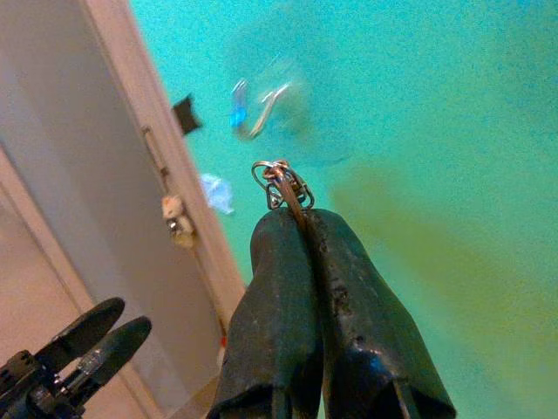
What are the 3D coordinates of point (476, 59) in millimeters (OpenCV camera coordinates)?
(48, -35, 84)

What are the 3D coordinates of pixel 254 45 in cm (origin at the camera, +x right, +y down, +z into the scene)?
(-0.9, -6.1, 13.5)

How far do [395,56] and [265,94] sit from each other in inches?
2.19

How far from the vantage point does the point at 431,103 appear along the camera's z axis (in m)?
0.10

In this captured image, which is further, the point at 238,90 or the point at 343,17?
the point at 238,90

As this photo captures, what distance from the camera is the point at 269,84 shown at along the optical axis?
5.38 inches

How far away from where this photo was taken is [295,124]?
0.441 ft

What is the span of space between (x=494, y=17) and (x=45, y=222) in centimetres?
114.3

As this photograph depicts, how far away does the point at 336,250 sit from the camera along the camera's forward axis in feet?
0.24

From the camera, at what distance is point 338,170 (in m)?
0.13

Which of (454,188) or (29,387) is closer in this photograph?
(454,188)

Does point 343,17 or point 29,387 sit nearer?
point 343,17

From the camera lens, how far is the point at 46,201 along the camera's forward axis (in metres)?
0.98

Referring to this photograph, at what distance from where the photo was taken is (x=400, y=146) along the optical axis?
0.11 meters

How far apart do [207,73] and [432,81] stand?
106 millimetres

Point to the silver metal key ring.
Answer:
[280,182]

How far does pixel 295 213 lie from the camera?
0.10 metres

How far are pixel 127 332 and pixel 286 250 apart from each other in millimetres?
223
